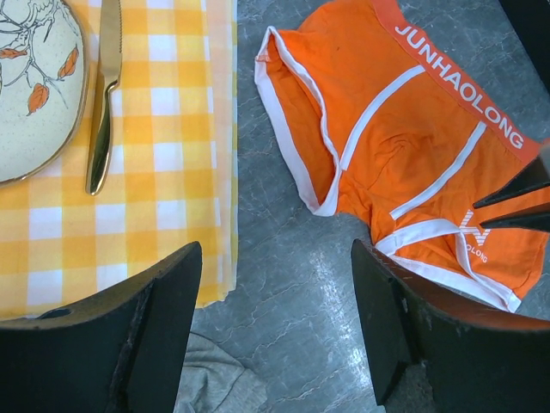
Operator: How much approach distance remains between the fingertips and the plate at <43, 47>? A rough figure will do.
Robot: 206 mm
Operator: Looking at this photo, what's the depth of the knife at <109, 64>? A rough figure will do.
Robot: 301 mm
Operator: Are your fingers closer to the underwear at <392, 141> or the fabric at <216, 385>?
Robot: The fabric
Operator: Would the gripper have to move left or right to meet the checkered cloth at <71, 243>?
Robot: Left
Operator: right of the claw: the plate at <43, 47>?
Robot: Nope
